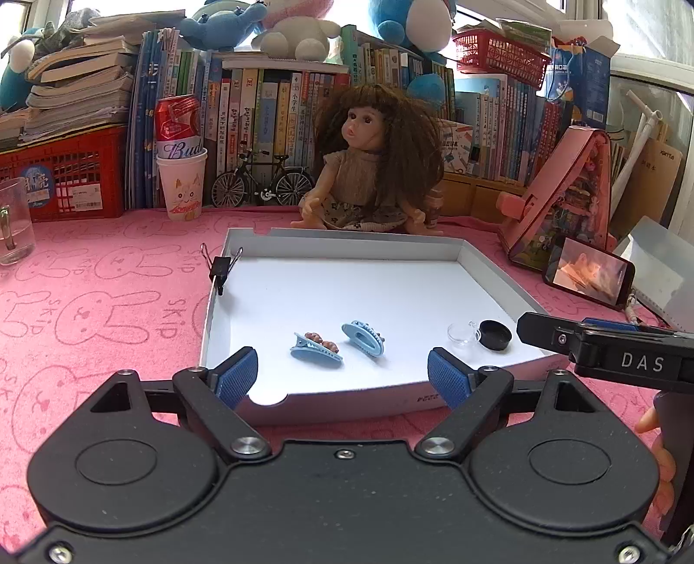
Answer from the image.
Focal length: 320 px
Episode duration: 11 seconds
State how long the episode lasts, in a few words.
11 seconds
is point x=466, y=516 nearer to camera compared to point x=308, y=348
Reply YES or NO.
YES
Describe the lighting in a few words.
Bright daylight from the windows
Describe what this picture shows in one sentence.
A gripper reaches over a pink-covered table toward a shallow white box holding two blue hair clips and a small black round item, with a long-haired doll, books and plush toys behind it.
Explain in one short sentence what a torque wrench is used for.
It tightens a bolt or nut to a specific torque.
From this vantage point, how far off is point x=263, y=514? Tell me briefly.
It's 4.1 centimeters away.
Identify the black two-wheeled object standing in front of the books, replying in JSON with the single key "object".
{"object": "model bicycle"}
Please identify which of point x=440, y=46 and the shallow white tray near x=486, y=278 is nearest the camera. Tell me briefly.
That would be the shallow white tray near x=486, y=278.
